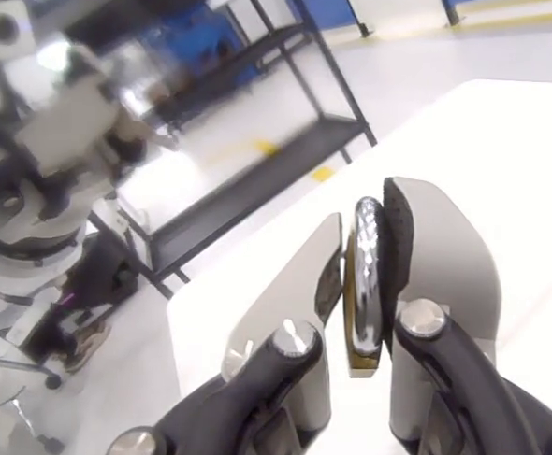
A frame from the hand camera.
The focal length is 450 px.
Query: Does point (539, 290) lie farther from the camera than point (402, 163)?
Result: No.
Query: Can you tell how far point (373, 381) is from the camera? [centimetres] No need to be exact. Number only.
Result: 35
Query: So how far away from us is point (67, 166) in this picture? [centimetres] No need to be exact. Number only.
Result: 28
Query: Is point (513, 188) out past 60 cm from the camera?
Result: No.
Query: Which is nearer to the camera, would you say: point (276, 231) or point (384, 73)?
Result: point (276, 231)
Query: Give the 3D distance separating point (402, 163) and point (539, 290). [centimetres] No need to be exact. Number only.
Result: 32
